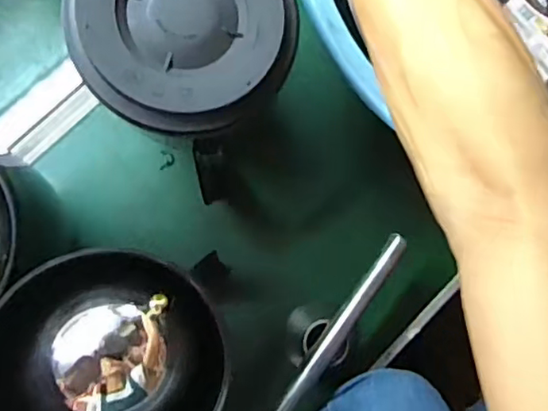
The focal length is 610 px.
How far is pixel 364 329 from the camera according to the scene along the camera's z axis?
541mm

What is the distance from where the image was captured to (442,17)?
28.6 cm

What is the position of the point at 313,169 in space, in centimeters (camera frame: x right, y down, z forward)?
(3.4, -3.1, 52.7)

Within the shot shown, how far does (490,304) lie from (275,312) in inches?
11.81

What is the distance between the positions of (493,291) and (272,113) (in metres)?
0.308

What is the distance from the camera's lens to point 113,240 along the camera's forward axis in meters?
0.518

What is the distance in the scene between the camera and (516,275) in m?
0.244

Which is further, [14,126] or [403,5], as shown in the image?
[14,126]

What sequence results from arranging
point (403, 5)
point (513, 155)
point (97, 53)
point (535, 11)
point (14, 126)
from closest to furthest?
point (513, 155), point (403, 5), point (97, 53), point (535, 11), point (14, 126)

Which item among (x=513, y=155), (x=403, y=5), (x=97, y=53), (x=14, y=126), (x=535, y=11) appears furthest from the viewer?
(x=14, y=126)

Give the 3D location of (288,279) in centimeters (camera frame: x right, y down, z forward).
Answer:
(1.3, 6.5, 53.5)

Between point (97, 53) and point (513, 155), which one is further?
point (97, 53)

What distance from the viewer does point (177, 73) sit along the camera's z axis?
34.0 cm

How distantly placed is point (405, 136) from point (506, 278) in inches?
3.79

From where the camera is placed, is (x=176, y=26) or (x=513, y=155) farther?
(x=176, y=26)

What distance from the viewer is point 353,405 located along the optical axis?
1.476ft

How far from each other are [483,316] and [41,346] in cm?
23.3

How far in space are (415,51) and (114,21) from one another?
16.0 centimetres

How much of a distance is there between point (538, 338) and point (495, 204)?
65 millimetres

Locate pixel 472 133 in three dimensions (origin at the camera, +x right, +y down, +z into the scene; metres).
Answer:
(0.091, -0.033, 0.275)

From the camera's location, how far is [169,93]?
0.336 meters

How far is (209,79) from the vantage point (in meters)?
0.340

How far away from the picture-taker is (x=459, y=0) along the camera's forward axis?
0.286 m
